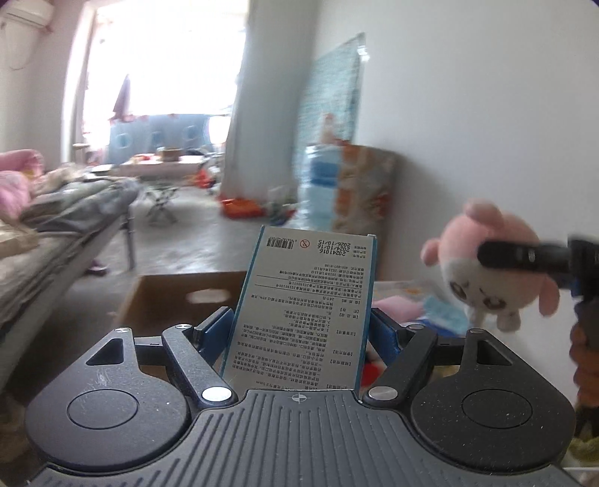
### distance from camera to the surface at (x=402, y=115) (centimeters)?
Around 89.6cm.

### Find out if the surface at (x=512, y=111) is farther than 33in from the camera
no

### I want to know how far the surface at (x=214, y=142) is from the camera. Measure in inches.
Its depth is about 134.0in.

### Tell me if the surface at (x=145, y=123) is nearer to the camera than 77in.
no

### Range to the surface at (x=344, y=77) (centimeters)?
The camera is 137.9cm from the surface at (x=344, y=77).

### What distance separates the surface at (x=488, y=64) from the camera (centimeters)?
The camera is 47.3cm from the surface at (x=488, y=64).

